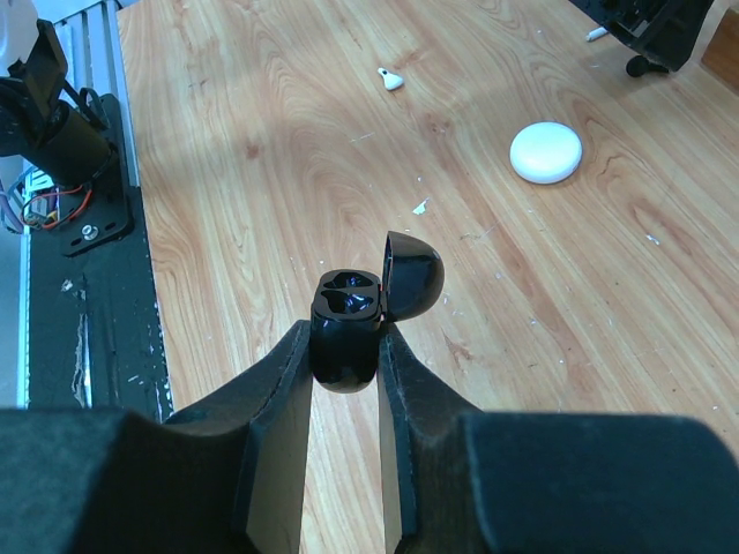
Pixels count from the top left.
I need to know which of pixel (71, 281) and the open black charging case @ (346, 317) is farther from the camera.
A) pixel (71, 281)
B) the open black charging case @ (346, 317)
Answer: A
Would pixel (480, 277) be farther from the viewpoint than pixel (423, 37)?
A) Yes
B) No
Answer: B
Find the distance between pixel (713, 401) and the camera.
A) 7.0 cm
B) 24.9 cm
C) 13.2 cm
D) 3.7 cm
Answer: B
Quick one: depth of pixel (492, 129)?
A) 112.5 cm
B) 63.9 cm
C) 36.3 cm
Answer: C
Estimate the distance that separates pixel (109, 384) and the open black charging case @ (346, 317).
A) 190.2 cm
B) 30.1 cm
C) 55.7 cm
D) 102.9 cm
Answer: B
